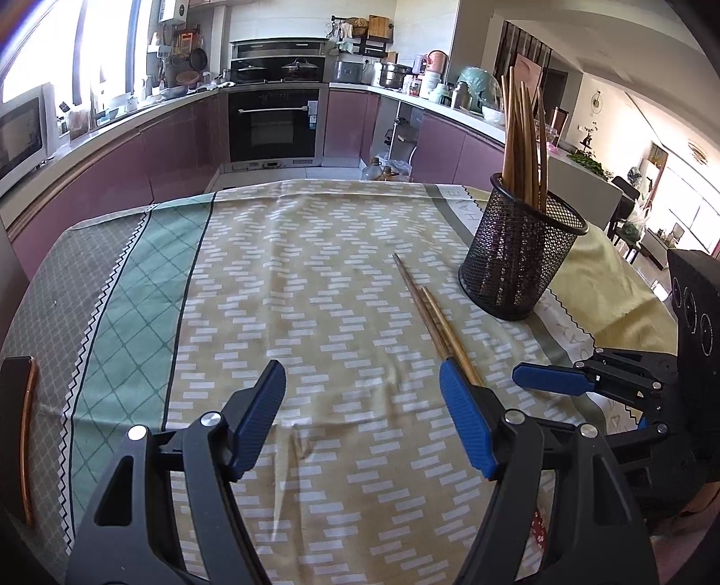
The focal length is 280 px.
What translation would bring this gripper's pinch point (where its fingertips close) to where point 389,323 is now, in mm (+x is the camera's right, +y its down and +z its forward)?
(20, -12, 65)

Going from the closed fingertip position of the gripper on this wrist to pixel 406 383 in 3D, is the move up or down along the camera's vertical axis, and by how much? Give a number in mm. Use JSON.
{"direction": "down", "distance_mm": 22}

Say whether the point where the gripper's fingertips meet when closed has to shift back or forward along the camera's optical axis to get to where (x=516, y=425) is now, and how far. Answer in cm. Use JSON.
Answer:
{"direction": "back", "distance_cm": 6.3}

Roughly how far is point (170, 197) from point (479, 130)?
1.379 meters

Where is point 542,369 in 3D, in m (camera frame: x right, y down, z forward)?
(0.119, 0.051, 0.149)

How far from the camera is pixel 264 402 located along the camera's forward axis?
0.090 m

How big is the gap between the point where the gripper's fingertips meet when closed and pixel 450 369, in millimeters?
43

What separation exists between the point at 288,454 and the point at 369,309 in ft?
0.379

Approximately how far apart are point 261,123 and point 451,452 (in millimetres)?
2480

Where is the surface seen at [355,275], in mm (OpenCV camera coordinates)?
(-5, -13, 227)

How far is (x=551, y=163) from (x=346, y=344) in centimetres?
77.5

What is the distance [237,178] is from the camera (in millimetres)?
2034

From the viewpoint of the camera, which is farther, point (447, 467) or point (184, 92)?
point (184, 92)

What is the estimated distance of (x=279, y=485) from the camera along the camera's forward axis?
0.108 m

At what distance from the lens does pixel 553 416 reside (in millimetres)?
149

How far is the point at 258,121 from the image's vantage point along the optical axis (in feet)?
6.172

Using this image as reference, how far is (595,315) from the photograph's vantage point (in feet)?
0.762

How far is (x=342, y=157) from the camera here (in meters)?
2.334

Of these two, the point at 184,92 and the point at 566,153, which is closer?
the point at 566,153

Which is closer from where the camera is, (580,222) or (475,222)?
(580,222)

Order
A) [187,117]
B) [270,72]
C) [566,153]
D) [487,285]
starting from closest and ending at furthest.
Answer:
[487,285], [566,153], [187,117], [270,72]

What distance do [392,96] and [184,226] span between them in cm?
174.0

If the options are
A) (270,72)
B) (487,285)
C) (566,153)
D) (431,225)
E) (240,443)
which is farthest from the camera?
(270,72)

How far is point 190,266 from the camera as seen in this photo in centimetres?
20.7

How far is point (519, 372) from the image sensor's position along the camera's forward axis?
0.162m

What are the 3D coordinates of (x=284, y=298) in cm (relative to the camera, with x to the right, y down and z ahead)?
(-5.7, 0.5, 19.8)

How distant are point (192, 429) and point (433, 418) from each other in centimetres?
12.8
